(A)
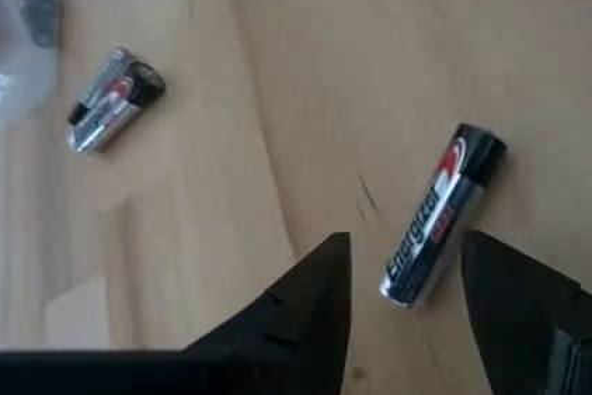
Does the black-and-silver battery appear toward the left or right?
left
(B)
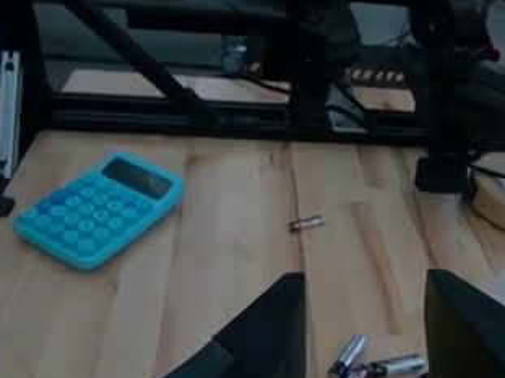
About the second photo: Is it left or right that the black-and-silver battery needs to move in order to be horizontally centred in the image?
left
